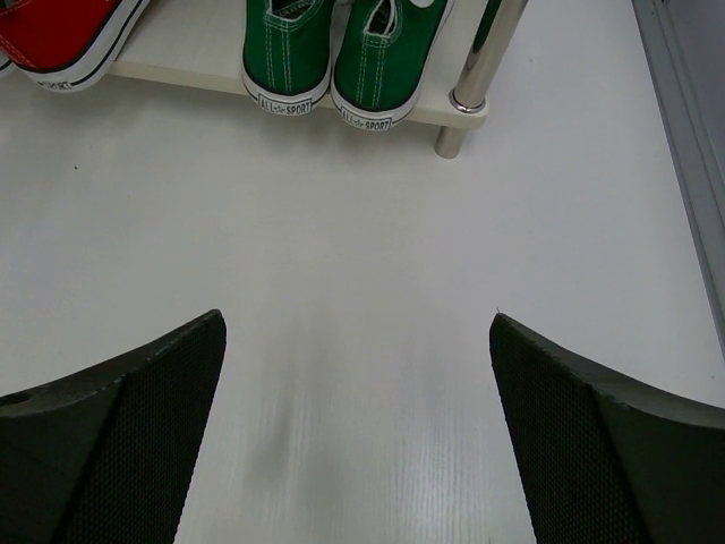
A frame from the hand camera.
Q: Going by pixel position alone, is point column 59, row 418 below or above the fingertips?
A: Below.
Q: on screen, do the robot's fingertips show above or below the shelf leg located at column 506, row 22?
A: Below.
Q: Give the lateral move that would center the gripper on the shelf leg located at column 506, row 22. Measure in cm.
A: Right 9.6 cm.
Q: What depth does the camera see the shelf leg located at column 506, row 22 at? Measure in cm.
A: Roughly 29.2 cm.
